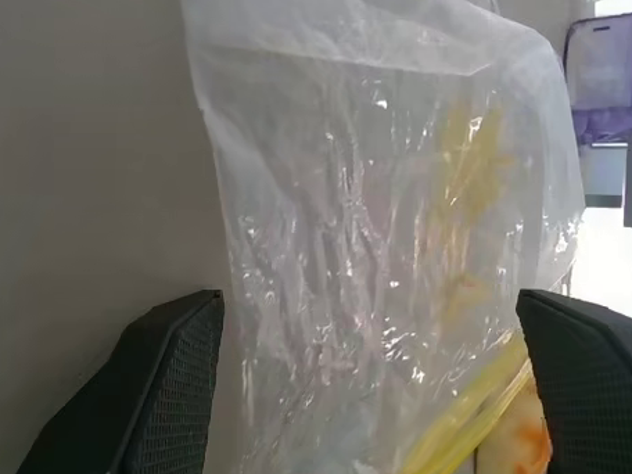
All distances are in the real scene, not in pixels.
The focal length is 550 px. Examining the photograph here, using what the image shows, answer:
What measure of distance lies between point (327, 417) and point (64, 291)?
7.1cm

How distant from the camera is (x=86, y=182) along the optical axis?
3.14 inches

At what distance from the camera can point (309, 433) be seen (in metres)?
0.121

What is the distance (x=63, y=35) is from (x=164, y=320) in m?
0.043

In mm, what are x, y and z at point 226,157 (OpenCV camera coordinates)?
(-15, -13, 93)

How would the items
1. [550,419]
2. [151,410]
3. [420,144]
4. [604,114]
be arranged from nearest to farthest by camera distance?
[151,410] → [550,419] → [420,144] → [604,114]

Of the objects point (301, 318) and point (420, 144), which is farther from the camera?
point (420, 144)

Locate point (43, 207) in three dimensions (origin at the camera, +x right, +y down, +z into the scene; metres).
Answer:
(-0.038, -0.004, 0.076)

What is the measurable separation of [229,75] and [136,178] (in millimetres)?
23

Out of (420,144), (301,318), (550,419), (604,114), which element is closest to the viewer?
(550,419)

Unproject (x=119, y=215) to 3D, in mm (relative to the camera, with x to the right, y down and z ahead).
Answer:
(-29, -3, 81)

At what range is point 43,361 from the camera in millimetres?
73

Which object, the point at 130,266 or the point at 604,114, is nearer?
the point at 130,266

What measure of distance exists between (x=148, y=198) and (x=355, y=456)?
0.085 metres

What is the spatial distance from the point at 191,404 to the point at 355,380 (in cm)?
5.9

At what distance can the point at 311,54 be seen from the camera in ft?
0.356

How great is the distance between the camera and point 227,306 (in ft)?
0.324

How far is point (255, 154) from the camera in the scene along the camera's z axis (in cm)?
9.9

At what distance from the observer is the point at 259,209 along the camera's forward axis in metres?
0.101

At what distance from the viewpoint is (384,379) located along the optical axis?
0.462 feet

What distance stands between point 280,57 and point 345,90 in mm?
22

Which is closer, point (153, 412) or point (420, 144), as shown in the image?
point (153, 412)

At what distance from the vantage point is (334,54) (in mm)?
115
